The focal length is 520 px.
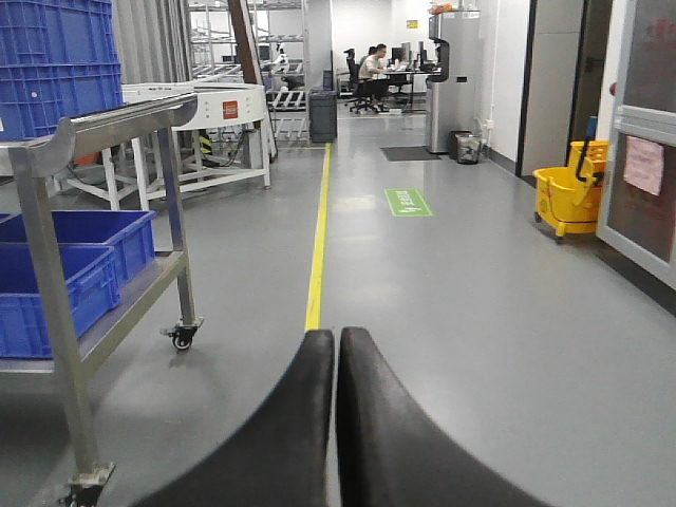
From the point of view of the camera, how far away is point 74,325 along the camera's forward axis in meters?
1.141

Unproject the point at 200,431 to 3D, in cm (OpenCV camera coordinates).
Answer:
(-40.0, 56.5, 152.6)

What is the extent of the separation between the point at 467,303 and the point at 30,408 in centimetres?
166.3

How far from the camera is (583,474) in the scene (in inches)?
53.40

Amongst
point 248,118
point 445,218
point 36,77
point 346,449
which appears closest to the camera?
point 346,449

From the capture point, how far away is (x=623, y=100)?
2.477m

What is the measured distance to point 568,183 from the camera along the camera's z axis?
10.093 feet

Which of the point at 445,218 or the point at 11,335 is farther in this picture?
the point at 445,218

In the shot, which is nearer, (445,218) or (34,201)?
(34,201)

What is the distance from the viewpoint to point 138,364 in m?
1.848

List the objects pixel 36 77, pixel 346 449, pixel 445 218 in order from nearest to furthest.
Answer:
pixel 346 449 → pixel 36 77 → pixel 445 218

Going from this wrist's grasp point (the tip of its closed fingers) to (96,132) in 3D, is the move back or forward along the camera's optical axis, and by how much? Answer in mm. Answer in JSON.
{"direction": "forward", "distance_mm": 950}

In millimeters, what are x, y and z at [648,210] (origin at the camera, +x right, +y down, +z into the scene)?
(1368, -116, 2330)

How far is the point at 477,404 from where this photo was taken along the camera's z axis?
1630 millimetres

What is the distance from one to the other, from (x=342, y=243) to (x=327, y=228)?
0.874 feet

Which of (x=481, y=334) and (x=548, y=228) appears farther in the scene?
(x=548, y=228)

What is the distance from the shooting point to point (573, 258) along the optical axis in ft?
9.005

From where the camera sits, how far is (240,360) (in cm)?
186.8

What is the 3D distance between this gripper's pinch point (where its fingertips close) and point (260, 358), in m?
1.830

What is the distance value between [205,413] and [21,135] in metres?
0.937

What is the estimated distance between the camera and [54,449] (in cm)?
146.0

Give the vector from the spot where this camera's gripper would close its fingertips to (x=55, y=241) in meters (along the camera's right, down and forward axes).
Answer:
(-0.576, -0.021, 0.952)

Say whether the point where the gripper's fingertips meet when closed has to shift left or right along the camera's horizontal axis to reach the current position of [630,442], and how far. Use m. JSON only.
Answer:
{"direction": "right", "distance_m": 0.811}

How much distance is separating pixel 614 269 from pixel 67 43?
8.165ft

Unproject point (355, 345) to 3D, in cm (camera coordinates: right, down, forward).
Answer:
(0.3, 2.2, 10.5)

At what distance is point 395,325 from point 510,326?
0.455 metres

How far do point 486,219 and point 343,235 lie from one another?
95.8cm
